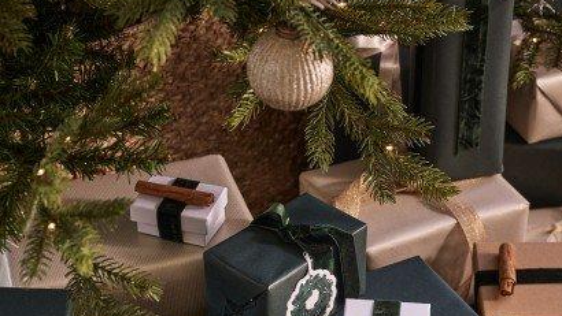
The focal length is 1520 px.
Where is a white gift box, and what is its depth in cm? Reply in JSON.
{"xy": [188, 214], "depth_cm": 154.0}
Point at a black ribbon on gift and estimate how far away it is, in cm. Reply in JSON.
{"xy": [472, 33], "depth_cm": 159.9}
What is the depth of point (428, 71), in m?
1.621
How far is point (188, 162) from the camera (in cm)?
165.5
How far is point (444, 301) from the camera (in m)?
1.560
